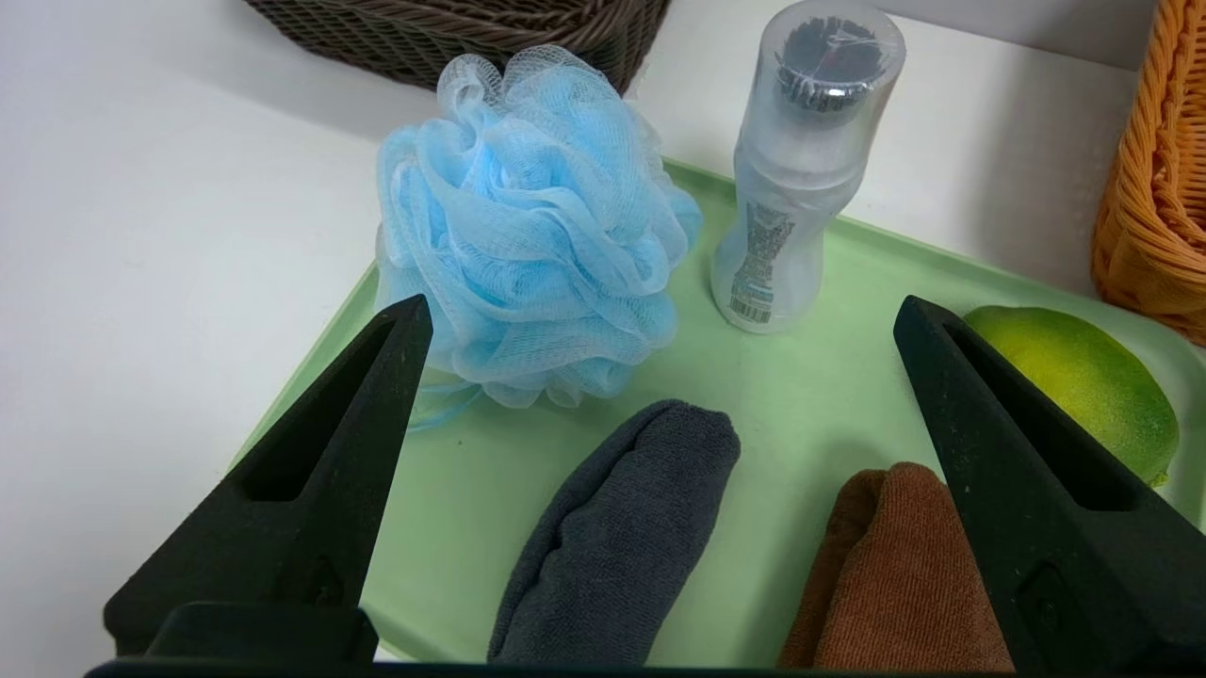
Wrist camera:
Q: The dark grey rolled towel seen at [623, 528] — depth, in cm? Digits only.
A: 21.9
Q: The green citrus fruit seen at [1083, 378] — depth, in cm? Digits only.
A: 21.3
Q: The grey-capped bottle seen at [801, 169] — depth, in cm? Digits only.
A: 18.2
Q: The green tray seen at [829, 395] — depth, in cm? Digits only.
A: 28.8
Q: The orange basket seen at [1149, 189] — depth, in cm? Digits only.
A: 21.2
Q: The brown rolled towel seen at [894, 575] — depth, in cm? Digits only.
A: 20.2
